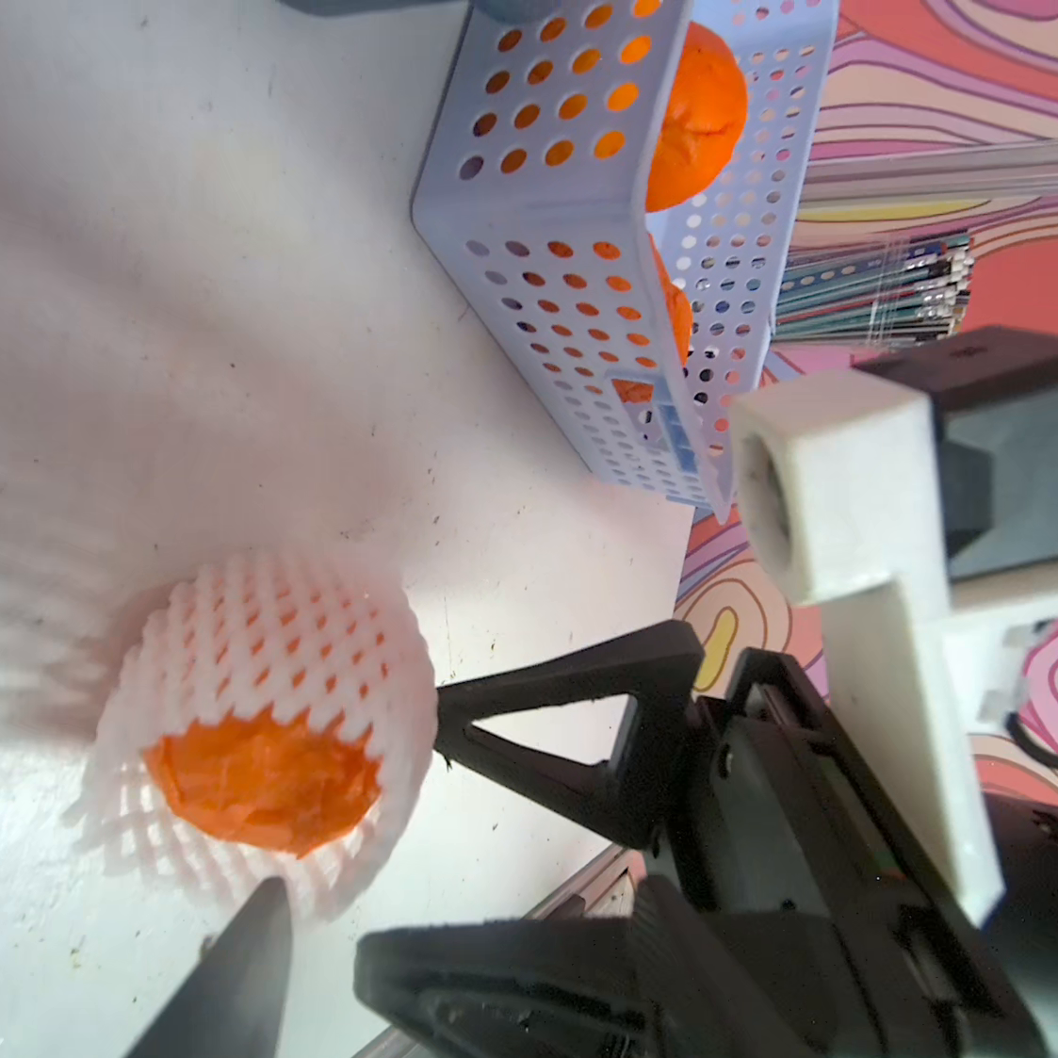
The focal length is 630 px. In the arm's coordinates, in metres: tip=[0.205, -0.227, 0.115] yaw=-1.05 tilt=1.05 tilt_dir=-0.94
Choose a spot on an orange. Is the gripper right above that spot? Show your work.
Orange: pixel (274, 787)
Going straight down, the gripper lands at: (177, 764)
Offset right in the image ≈ 0.010 m
Offset up in the image ≈ -0.007 m
Image right, in the arm's axes = (cos(yaw), sin(yaw)) = (cos(-1.05), sin(-1.05)) = (0.498, -0.867)
Image up, in the arm's axes = (-sin(yaw), cos(yaw)) = (0.867, 0.498)
Move = offset right × image right + offset up × image up = 0.010 × (0.498, -0.867) + (-0.007) × (0.867, 0.498) = (-0.001, -0.012) m
Goal = tip + move = (0.205, -0.227) + (-0.001, -0.012) = (0.204, -0.239) m
Length of the move = √((-0.001)² + (-0.012)²) = 0.012 m
Lined up (within 0.02 m)? 0.012 < 0.02, so yes
